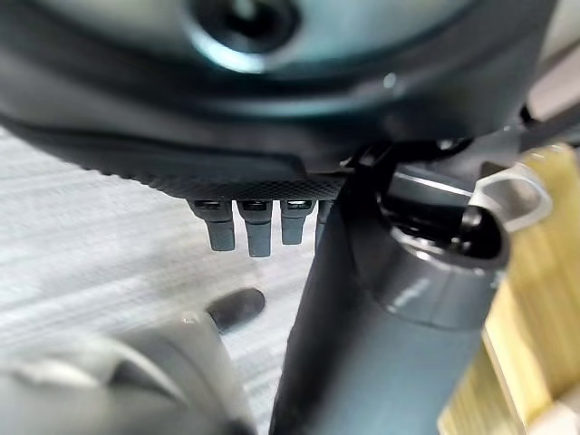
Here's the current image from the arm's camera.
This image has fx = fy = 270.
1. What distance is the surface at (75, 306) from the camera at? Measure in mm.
484 millimetres
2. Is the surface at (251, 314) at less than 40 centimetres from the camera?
no
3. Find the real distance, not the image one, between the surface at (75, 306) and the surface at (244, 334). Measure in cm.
30.2 centimetres
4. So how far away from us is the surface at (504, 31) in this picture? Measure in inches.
1.6 inches
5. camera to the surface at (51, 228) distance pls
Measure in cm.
48.7 centimetres
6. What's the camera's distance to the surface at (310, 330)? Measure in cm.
7.1 centimetres
